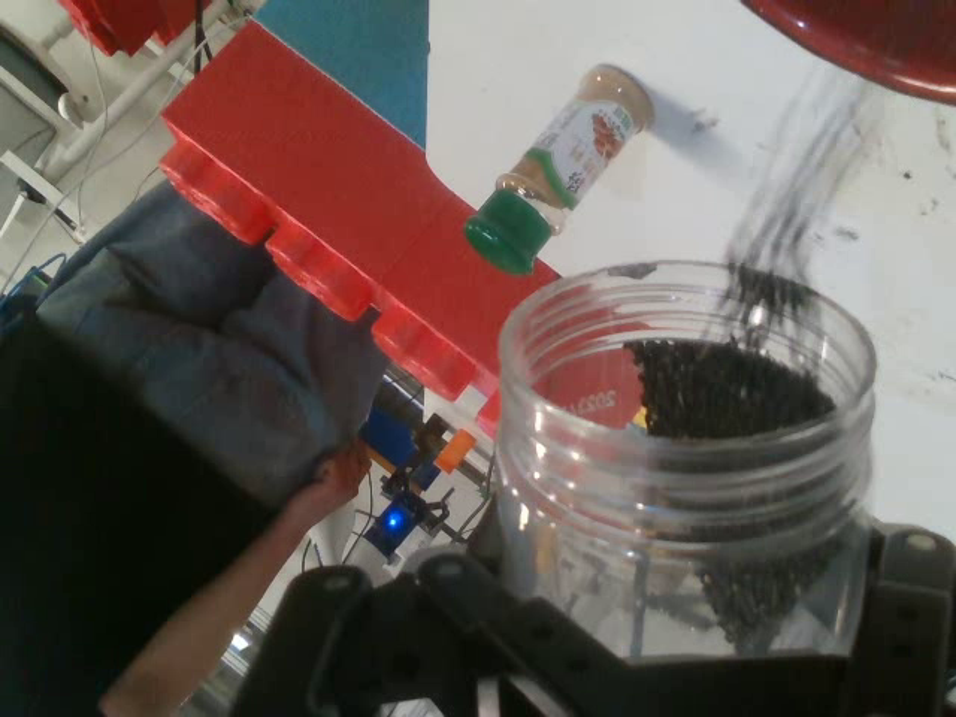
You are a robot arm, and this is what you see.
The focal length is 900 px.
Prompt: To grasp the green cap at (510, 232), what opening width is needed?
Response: Best guess: 0.032 meters.

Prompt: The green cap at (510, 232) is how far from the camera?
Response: Maybe 0.393 meters.

